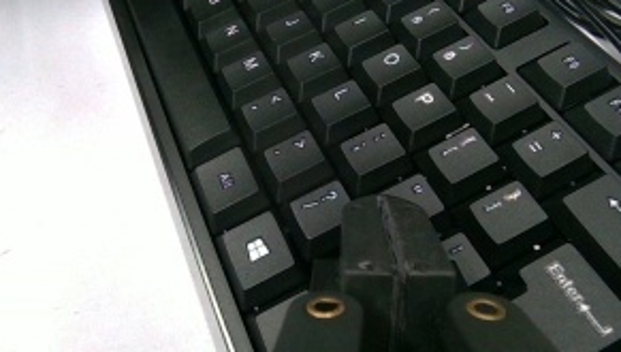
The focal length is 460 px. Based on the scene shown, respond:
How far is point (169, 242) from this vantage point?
0.14 meters

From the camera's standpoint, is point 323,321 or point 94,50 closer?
point 323,321

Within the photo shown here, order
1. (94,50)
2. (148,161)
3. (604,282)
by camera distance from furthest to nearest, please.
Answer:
(94,50) → (148,161) → (604,282)

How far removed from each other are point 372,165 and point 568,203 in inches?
1.88

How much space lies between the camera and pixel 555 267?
0.10 metres

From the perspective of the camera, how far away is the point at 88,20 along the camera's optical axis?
0.21 meters

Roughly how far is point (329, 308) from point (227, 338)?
0.174 feet

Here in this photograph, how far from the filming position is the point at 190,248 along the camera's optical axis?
140 mm

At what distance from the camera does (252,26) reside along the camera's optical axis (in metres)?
0.17

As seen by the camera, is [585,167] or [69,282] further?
[69,282]

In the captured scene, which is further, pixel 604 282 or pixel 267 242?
pixel 267 242

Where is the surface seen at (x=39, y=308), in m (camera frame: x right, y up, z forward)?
(-0.081, -0.040, 0.139)

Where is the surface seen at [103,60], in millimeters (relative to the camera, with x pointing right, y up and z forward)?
(-84, 47, 194)

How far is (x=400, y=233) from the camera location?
0.08 m

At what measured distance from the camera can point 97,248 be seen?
0.15 metres

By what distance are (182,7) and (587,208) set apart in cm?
15.4

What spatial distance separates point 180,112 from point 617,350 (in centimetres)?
13.2

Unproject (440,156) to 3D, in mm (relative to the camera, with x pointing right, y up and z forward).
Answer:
(34, 5, 118)

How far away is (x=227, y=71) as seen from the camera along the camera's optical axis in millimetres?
152

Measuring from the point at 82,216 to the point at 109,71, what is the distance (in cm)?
6.6

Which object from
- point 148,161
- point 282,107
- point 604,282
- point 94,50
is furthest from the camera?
point 94,50

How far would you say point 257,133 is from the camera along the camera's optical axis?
136 millimetres
